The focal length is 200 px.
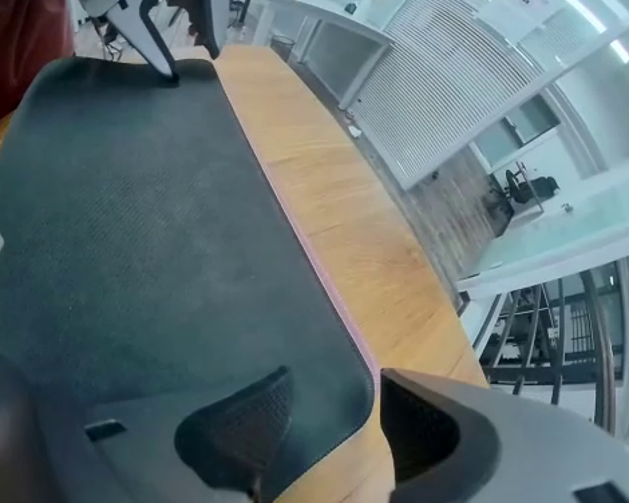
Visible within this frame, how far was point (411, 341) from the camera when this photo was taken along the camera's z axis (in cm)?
17.2

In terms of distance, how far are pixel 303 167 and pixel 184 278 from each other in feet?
0.490

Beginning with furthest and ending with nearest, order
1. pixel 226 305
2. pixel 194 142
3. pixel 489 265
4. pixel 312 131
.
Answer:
1. pixel 489 265
2. pixel 312 131
3. pixel 194 142
4. pixel 226 305

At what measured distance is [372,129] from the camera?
1.507 m

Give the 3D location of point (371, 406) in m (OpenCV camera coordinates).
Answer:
(0.044, 0.126, 0.133)

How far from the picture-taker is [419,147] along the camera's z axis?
4.303 feet

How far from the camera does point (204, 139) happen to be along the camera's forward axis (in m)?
0.166

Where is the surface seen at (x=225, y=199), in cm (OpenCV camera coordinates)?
(-6.8, -4.0, 14.9)

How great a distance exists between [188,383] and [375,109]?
1879 mm

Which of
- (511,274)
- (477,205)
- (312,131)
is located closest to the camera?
(312,131)

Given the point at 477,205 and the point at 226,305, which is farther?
the point at 477,205

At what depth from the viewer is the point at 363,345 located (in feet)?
0.489

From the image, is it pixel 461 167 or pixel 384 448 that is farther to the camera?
pixel 461 167

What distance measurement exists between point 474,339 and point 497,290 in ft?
1.407

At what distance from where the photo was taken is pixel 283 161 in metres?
0.193

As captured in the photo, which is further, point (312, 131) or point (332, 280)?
point (312, 131)

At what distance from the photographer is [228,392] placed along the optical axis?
0.296 ft

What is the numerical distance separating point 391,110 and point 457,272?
1.463 meters

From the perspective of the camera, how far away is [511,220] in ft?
8.497

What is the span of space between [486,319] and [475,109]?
1553 millimetres

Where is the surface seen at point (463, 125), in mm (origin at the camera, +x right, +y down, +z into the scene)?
(948, -863, 1017)

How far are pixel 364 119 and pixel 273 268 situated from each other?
182.7 cm

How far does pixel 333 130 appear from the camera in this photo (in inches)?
9.48
